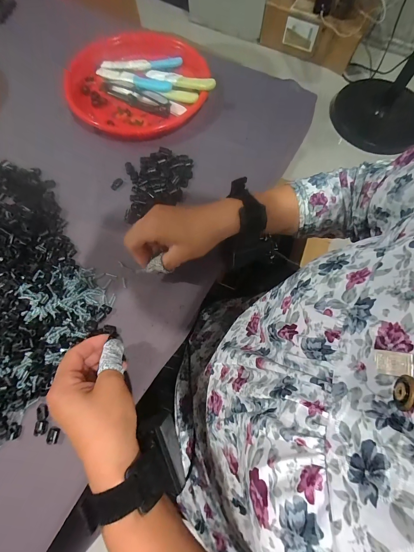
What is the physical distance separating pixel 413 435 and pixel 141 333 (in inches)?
10.86

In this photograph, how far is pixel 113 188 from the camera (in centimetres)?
40.9

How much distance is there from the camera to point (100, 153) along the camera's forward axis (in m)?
0.432

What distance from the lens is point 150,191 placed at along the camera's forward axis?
39.9 centimetres

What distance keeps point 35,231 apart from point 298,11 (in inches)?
68.44

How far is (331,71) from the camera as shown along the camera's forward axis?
1.390m

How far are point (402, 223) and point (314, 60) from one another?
1.621 meters

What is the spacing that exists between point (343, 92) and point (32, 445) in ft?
4.986

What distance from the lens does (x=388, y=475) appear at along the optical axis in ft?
0.429

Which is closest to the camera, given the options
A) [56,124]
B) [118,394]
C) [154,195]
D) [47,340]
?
[118,394]

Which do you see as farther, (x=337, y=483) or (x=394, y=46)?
(x=394, y=46)

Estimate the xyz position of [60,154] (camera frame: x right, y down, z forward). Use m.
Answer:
(-0.259, -0.214, 0.443)

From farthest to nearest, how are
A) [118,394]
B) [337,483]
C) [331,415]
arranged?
[118,394] > [331,415] > [337,483]

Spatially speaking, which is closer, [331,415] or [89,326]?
[331,415]

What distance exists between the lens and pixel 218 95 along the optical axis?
1.505 feet

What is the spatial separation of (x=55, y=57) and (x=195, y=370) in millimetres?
829

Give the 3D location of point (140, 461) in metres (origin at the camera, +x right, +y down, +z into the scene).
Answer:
(-0.056, 0.157, 0.212)

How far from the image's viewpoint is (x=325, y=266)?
0.228 meters

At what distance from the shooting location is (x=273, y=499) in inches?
6.16

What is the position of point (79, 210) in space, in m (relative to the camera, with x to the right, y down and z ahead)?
(-0.201, -0.102, 0.394)

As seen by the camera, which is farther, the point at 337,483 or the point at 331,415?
the point at 331,415

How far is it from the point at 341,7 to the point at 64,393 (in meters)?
2.104

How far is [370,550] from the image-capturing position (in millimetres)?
118
